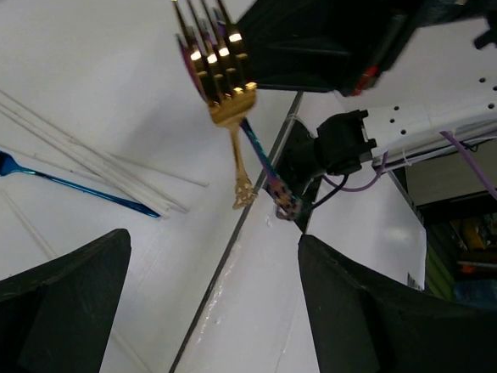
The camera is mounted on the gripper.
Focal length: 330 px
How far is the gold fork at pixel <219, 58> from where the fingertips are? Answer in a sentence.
From the fingertips, the distance to the gold fork at pixel <219, 58> comes to 87 mm.
